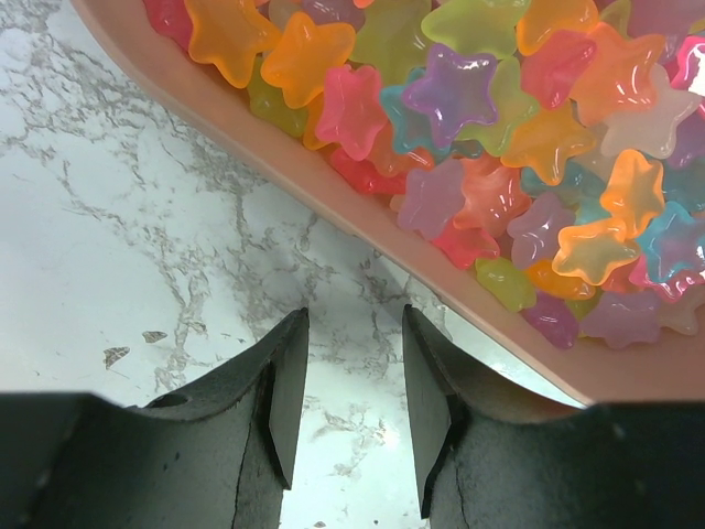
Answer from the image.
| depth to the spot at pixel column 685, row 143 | 10.3 cm |
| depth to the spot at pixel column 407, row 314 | 13.5 cm |
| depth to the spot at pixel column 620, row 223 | 10.9 cm |
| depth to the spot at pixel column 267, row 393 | 8.5 cm |
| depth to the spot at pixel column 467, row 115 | 9.9 cm |
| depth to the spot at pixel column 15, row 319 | 15.9 cm |
